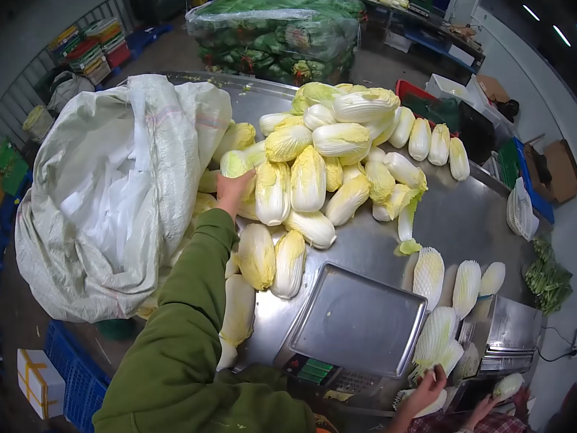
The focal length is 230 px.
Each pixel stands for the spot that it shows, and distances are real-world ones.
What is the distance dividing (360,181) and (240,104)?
2.068ft

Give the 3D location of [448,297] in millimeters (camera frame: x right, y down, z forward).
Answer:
(573, 294, 634)

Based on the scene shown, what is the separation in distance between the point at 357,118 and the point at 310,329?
1.875ft

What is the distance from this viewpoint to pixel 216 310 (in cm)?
30.9

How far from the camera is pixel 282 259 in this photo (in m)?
0.596

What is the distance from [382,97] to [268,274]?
0.567 metres

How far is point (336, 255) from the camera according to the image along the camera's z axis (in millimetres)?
688

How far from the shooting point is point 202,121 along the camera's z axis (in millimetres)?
528

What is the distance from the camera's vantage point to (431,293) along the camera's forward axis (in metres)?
0.567

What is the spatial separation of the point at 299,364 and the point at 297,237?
0.358 metres

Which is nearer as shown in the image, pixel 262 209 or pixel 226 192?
pixel 226 192

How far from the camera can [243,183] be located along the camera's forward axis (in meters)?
0.540

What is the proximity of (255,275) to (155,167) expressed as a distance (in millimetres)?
356

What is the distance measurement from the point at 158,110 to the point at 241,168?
0.898 feet

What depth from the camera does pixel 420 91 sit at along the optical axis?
139.3 cm

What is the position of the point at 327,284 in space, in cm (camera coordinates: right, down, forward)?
(9.8, 17.0, 55.1)

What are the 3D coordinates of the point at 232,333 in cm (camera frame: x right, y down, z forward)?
(-14.3, 30.9, 53.1)

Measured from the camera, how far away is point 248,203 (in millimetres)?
644

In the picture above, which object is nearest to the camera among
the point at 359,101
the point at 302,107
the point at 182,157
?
the point at 182,157

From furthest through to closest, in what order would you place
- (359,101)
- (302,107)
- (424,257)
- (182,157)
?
(302,107), (424,257), (359,101), (182,157)

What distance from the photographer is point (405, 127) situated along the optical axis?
761 millimetres

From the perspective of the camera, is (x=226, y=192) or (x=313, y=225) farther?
(x=313, y=225)
